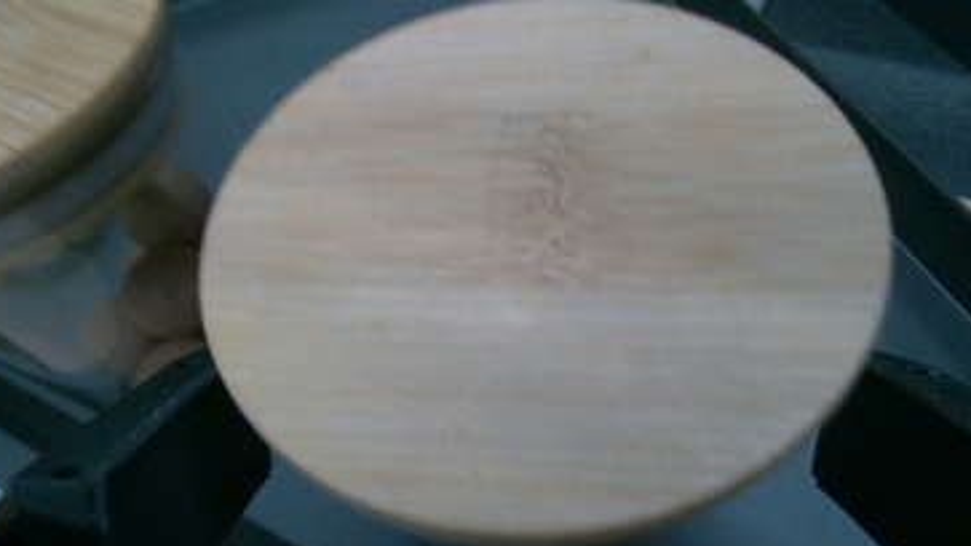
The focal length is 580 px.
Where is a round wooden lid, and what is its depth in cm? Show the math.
Location: (547, 263)
Endpoints: (204, 275), (886, 275)
Size in the image = 886 − 204 = 682 px
Real size ≈ 6.4 cm
Distance from the camera = focal length × real size ÷ size in the image = 580 × 6.4 ÷ 682 = 5.4 cm
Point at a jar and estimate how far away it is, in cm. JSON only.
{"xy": [49, 100], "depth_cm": 7.4}
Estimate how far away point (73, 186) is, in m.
0.077
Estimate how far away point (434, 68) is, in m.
0.071
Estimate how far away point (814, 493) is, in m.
0.123
